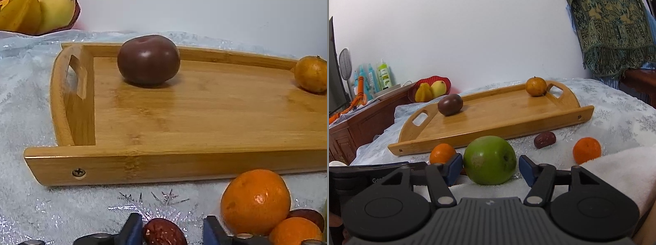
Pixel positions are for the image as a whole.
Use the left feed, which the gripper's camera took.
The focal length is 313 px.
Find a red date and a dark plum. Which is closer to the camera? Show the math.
Red date: at (164, 239), depth ≈ 14.9 cm
Dark plum: at (149, 61), depth ≈ 29.8 cm
Compare the depths: 14.9 < 29.8
Answer: red date
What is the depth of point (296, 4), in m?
0.72
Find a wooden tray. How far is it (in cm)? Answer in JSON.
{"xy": [217, 160], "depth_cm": 20.0}
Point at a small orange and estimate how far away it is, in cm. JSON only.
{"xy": [312, 73], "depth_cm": 36.5}
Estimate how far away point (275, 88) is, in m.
0.37
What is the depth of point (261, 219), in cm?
16.2
